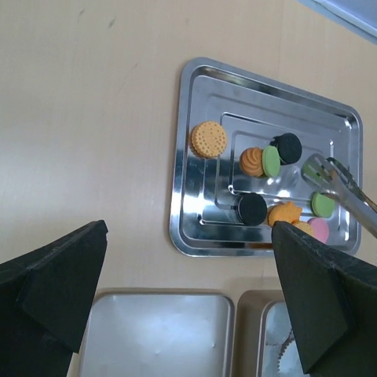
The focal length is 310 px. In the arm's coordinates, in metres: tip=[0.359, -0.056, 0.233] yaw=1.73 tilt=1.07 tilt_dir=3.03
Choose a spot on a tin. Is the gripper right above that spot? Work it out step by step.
Tin: pixel (275, 330)
Where the gripper would land: (109, 228)
Gap right in the picture ≈ 0.221 m
Gap up in the picture ≈ -0.138 m
Picture right, in the arm's axes = (cos(yaw), sin(yaw)) = (cos(1.73), sin(1.73)) = (-0.159, 0.987)
Picture up, in the arm's axes = (-sin(yaw), cos(yaw)) = (-0.987, -0.159)
Move = gap right · picture right + gap up · picture up = 0.221 · (-0.159, 0.987) + (-0.138) · (-0.987, -0.159) = (0.101, 0.240) m
Goal = tip + move = (0.359, -0.056) + (0.101, 0.240) = (0.460, 0.184) m
Length of the move = √(0.101² + 0.240²) = 0.260 m
Lined up (within 0.02 m)? 0.260 ≥ 0.02, so no
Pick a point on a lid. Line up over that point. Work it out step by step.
Lid: pixel (156, 334)
Where the gripper would land: (109, 228)
Gap right in the picture ≈ 0.059 m
Gap up in the picture ≈ -0.124 m
Picture right, in the arm's axes = (cos(yaw), sin(yaw)) = (cos(1.73), sin(1.73)) = (-0.159, 0.987)
Picture up, in the arm's axes = (-sin(yaw), cos(yaw)) = (-0.987, -0.159)
Move = gap right · picture right + gap up · picture up = 0.059 · (-0.159, 0.987) + (-0.124) · (-0.987, -0.159) = (0.113, 0.078) m
Goal = tip + move = (0.359, -0.056) + (0.113, 0.078) = (0.472, 0.022) m
Length of the move = √(0.113² + 0.078²) = 0.137 m
Lined up already (within 0.02 m)? 0.137 ≥ 0.02, so no
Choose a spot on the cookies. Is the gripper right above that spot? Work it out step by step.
Cookies: pixel (207, 139)
Where the gripper would land: (109, 228)
Gap right in the picture ≈ 0.116 m
Gap up in the picture ≈ 0.113 m
Picture right, in the arm's axes = (cos(yaw), sin(yaw)) = (cos(1.73), sin(1.73)) = (-0.159, 0.987)
Picture up, in the arm's axes = (-sin(yaw), cos(yaw)) = (-0.987, -0.159)
Move = gap right · picture right + gap up · picture up = 0.116 · (-0.159, 0.987) + 0.113 · (-0.987, -0.159) = (-0.130, 0.097) m
Goal = tip + move = (0.359, -0.056) + (-0.130, 0.097) = (0.229, 0.041) m
Length of the move = √((-0.130)² + 0.097²) = 0.162 m
Lined up (within 0.02 m)? 0.162 ≥ 0.02, so no
